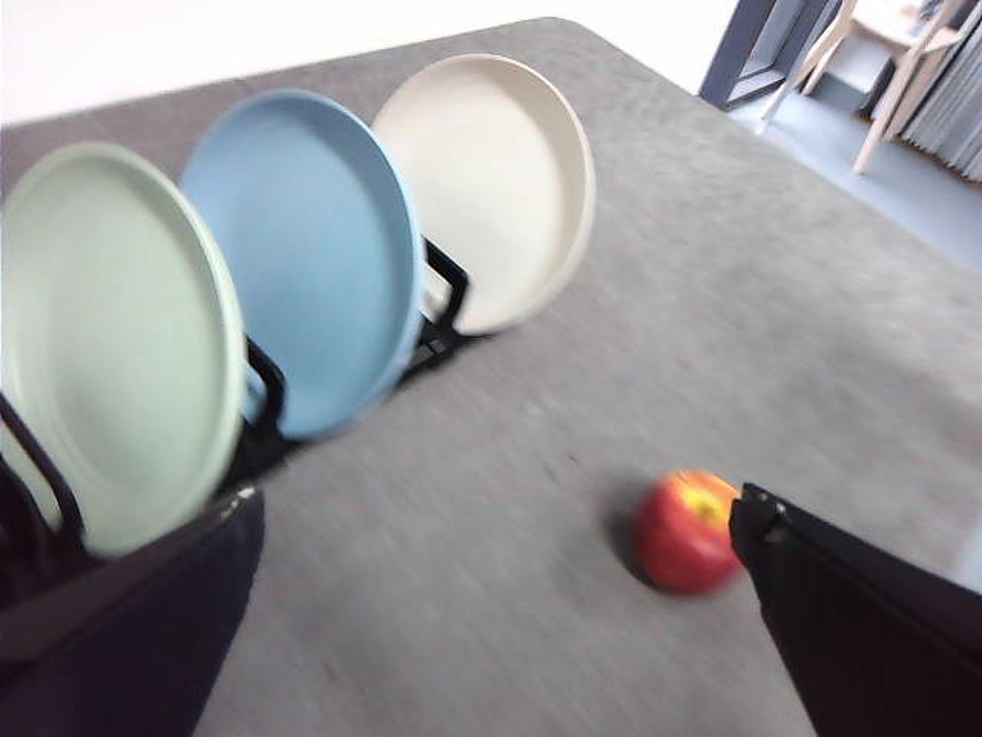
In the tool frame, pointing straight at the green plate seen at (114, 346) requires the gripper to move down.
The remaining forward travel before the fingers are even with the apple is 9.5 in.
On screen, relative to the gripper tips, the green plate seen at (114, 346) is higher.
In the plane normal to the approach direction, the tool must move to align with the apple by 4.3 in right and 6.4 in down.
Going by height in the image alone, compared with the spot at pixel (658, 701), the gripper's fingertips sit higher.
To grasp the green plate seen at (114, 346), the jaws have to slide left.
